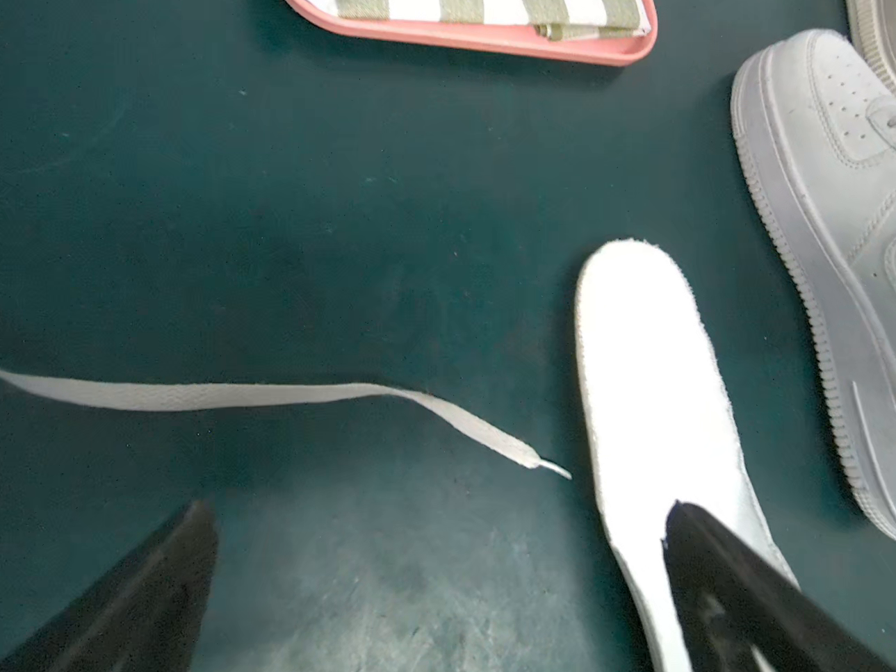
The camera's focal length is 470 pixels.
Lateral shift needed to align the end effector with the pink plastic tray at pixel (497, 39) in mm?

25 to the right

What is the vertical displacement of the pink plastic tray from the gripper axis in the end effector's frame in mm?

80 up

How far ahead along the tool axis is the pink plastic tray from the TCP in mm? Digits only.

184

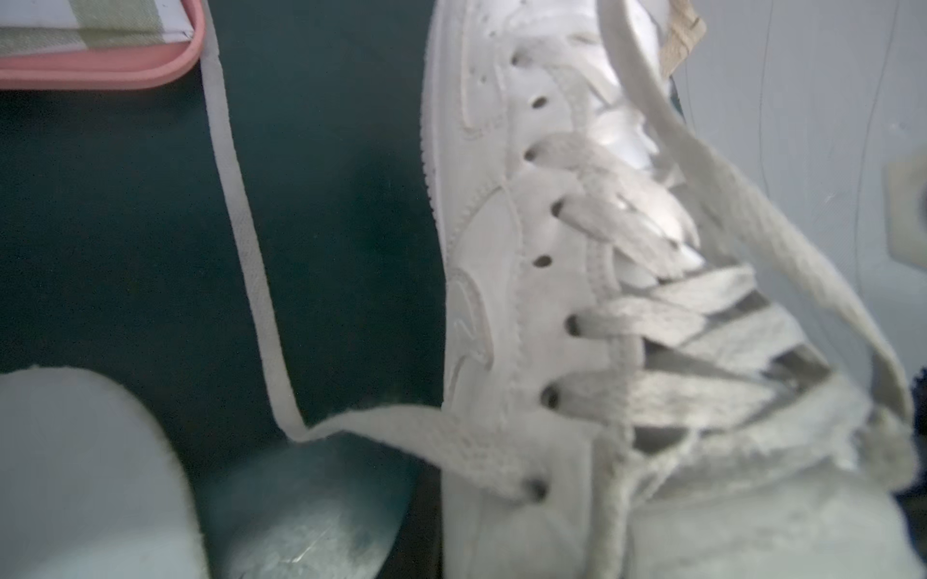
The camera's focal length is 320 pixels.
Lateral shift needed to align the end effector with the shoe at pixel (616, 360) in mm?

29 to the right

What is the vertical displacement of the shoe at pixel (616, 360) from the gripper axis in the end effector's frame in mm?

49 up

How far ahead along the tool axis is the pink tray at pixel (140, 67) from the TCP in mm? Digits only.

85

